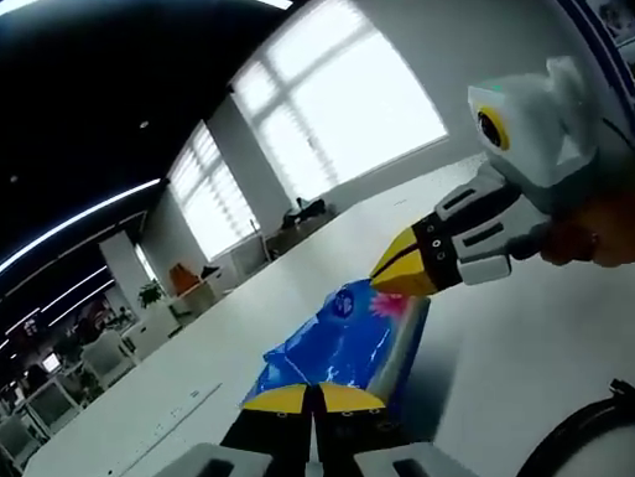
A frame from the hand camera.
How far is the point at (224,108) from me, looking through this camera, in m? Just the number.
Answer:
2.91
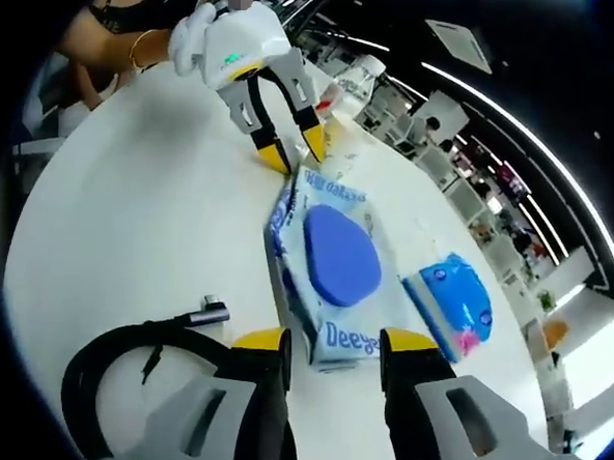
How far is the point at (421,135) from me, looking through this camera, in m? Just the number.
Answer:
2.61
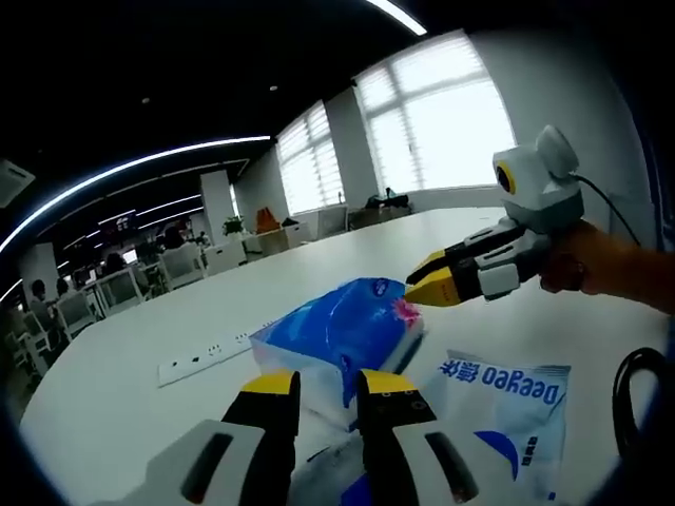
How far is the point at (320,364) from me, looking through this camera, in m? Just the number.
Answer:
0.14
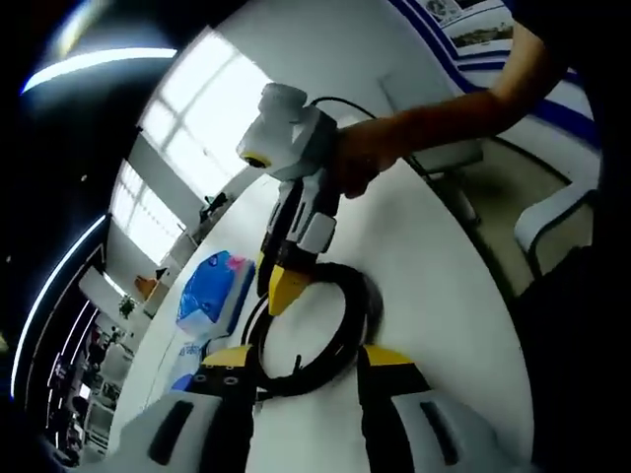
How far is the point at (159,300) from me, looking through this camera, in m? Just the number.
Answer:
2.61
